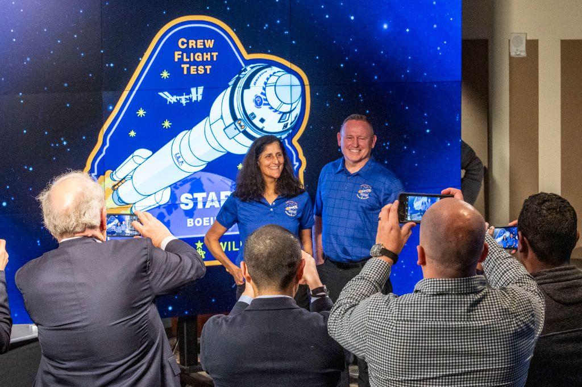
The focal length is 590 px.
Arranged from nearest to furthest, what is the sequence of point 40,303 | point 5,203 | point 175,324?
point 40,303 → point 5,203 → point 175,324

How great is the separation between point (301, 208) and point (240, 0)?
1.49m

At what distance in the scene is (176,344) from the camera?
470 centimetres

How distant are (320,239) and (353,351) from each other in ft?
7.97

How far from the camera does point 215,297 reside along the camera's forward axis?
4219 mm

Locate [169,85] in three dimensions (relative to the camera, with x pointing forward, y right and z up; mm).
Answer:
(4016, -827, 736)

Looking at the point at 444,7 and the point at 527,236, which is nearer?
the point at 527,236

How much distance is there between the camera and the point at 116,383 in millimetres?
2127

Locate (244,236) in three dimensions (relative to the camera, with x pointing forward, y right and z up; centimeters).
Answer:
(406, -32, -30)

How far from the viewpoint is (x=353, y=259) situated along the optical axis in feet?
13.7

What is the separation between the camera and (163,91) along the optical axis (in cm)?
400

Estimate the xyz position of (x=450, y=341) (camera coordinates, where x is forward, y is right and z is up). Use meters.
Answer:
(1.64, 0.44, -0.41)

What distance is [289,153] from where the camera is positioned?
4160mm

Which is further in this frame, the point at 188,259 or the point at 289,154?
the point at 289,154

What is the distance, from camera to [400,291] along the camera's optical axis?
14.5ft

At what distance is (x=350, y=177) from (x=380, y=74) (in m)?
0.77

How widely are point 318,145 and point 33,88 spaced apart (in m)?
1.95

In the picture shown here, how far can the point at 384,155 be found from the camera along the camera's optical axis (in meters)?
4.29

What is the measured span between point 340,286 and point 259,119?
4.28ft

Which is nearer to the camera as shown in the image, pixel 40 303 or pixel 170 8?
pixel 40 303

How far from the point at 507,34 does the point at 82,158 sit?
12.5 feet

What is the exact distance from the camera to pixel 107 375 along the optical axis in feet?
6.91

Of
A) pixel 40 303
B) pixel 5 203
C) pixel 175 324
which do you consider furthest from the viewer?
pixel 175 324
